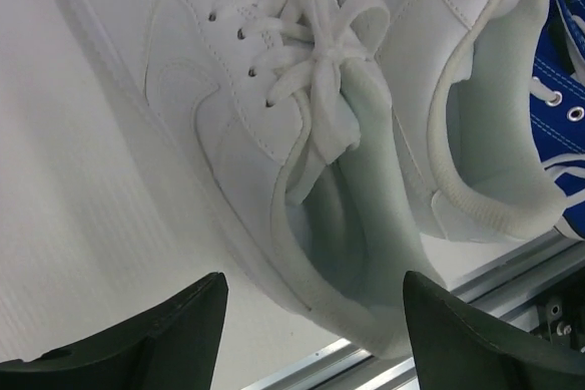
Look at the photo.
Cutting the photo along a vertical line between the shoe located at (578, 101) and the white sneaker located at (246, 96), which half, left or right, would the shoe end up in? Answer in JSON.
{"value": "right"}
Which vertical edge of the picture, left or right, is nearest to the shoe? Answer in JSON.
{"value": "right"}
Suppose you list the objects from nearest to farthest relative to the camera. Is the white sneaker listed earlier than the shoe? Answer in JSON.
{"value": "yes"}
Towing the shoe and the white sneaker away from the lens together, is the shoe the trailing one? Answer in JSON.
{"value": "no"}
